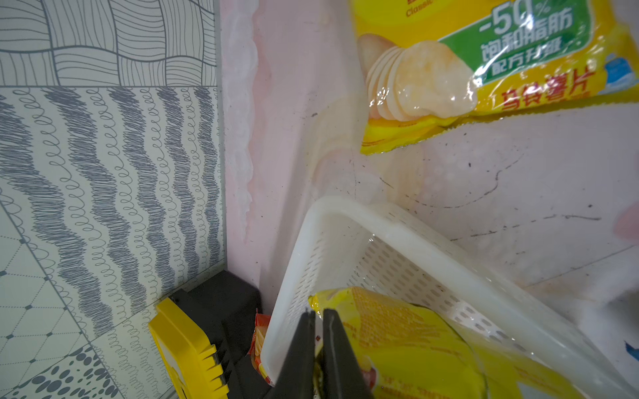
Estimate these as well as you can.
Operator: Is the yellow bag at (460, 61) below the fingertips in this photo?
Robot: no
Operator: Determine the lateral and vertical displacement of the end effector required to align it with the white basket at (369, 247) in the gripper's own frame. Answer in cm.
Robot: 6.5 cm to the right; 9.3 cm down
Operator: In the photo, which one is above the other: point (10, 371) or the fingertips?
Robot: the fingertips
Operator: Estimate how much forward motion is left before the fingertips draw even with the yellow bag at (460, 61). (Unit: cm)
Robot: 8.8 cm
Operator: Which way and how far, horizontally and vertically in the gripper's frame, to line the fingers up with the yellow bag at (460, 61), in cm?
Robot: 8.3 cm to the right; 9.5 cm up
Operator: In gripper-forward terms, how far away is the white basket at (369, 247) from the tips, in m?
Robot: 0.163 m
